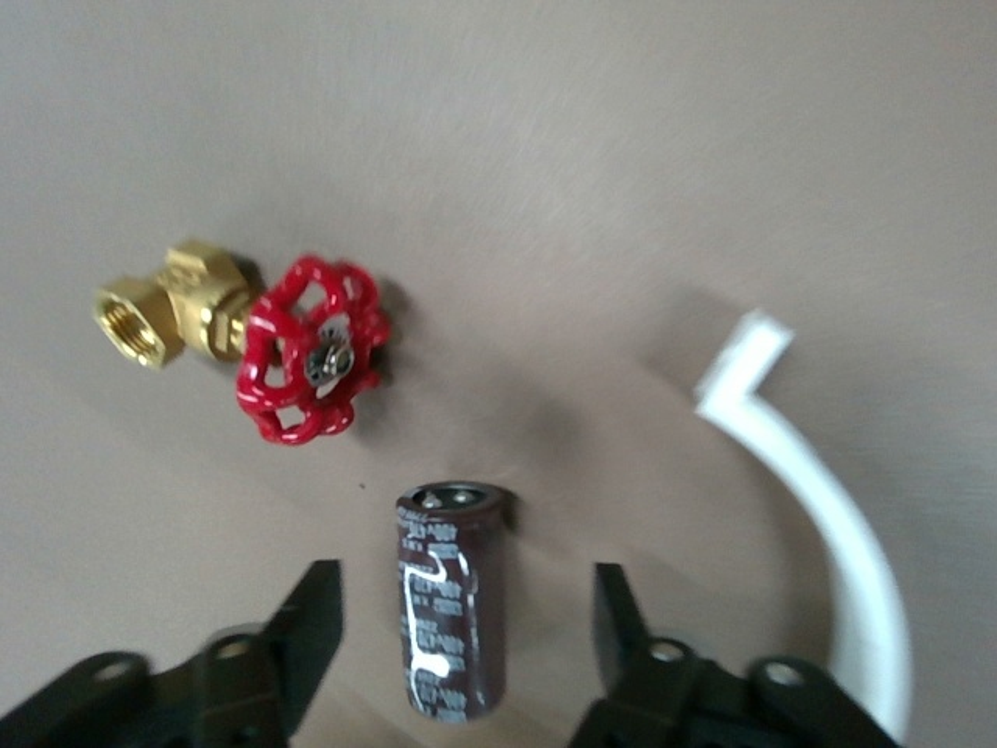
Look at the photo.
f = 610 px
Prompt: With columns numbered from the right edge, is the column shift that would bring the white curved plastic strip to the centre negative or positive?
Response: positive

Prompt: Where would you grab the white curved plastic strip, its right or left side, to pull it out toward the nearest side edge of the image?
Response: right

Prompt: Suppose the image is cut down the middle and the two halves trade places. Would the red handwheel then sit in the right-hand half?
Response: yes

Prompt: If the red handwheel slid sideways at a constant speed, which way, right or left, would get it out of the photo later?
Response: right

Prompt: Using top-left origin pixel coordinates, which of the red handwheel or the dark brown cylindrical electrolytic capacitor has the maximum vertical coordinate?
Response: the dark brown cylindrical electrolytic capacitor

